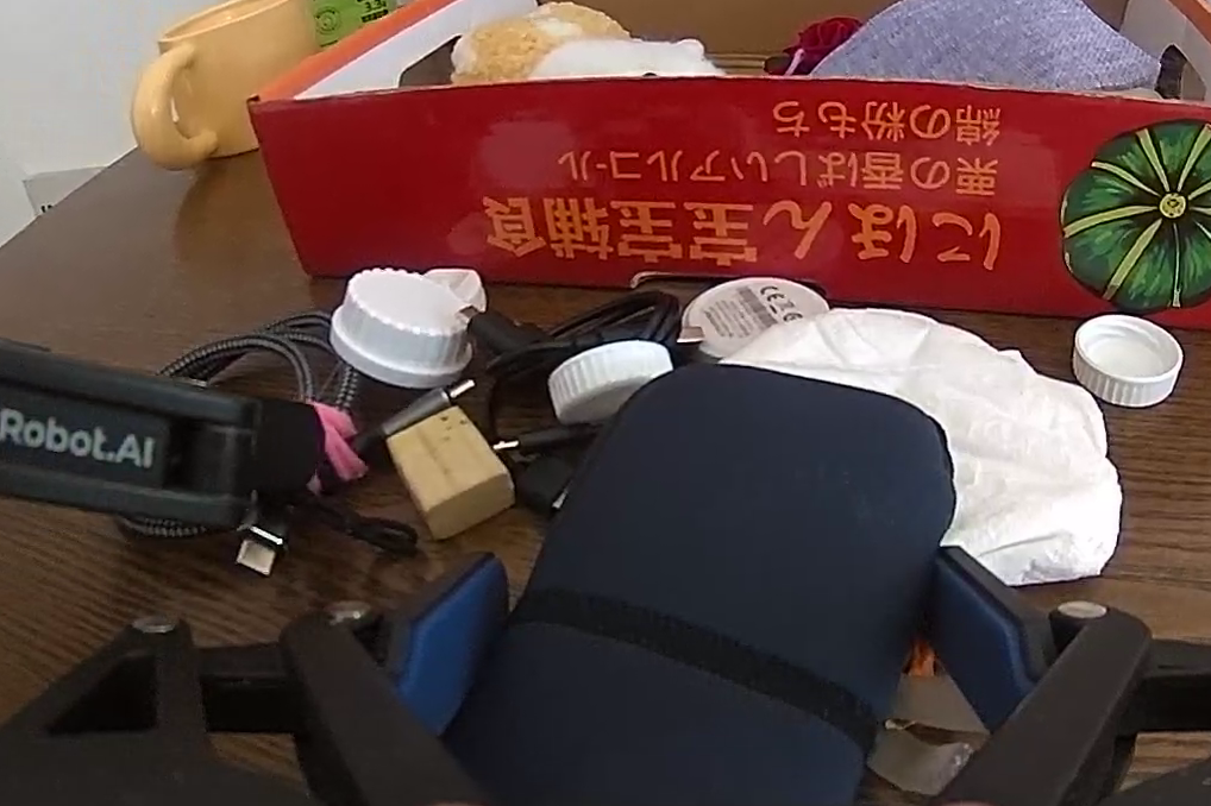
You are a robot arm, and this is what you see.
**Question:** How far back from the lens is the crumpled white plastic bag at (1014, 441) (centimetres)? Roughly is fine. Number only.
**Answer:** 19

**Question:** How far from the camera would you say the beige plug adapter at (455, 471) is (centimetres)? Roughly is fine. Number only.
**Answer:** 19

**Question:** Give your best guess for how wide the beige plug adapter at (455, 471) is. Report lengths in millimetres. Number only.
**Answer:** 21

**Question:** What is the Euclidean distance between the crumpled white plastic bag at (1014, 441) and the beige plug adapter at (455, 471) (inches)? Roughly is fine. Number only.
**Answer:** 5

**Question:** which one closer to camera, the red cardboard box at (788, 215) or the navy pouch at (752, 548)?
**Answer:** navy pouch

